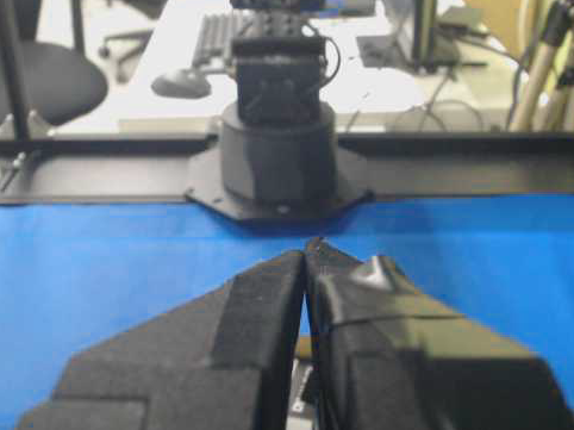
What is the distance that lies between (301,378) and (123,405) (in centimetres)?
42.9

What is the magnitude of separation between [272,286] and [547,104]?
1109 mm

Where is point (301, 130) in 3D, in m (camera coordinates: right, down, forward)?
(0.015, -0.084, 0.770)

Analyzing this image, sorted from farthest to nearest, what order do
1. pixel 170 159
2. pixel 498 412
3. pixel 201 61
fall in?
pixel 201 61 > pixel 170 159 > pixel 498 412

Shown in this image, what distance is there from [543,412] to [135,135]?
0.91m

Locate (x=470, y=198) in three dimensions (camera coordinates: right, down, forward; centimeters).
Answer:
(19.9, -1.8, 84.1)

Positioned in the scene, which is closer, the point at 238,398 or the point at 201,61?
the point at 238,398

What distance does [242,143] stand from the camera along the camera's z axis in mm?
777

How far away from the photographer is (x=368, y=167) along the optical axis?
865mm

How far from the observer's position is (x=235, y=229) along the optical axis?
773mm

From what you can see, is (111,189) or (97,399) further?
(111,189)

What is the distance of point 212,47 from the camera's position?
1.40 m

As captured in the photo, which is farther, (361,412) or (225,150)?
(225,150)

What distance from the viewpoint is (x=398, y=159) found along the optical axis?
93.0 centimetres

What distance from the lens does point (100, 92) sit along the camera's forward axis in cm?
186.1

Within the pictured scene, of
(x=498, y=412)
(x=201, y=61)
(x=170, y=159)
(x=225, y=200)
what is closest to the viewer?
(x=498, y=412)

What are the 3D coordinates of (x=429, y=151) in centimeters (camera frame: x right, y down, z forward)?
(17.4, -7.7, 95.2)

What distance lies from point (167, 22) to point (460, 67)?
0.60 m

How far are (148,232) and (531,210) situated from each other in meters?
0.40

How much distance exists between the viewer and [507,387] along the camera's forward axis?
80 mm

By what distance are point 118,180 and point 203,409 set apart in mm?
814

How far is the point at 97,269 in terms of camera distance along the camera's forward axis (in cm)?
70.6

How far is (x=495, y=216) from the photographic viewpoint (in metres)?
0.81
